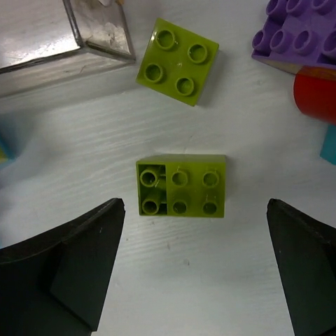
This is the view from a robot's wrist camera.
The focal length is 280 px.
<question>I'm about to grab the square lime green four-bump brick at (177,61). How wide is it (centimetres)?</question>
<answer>3.1 cm</answer>
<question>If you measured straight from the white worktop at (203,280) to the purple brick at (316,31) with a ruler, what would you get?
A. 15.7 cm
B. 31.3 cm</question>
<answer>A</answer>
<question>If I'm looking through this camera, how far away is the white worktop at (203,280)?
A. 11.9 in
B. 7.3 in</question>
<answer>B</answer>
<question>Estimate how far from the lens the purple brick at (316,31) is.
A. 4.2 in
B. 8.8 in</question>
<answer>A</answer>
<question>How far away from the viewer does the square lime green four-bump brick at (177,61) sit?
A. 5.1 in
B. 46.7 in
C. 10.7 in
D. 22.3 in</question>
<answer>A</answer>
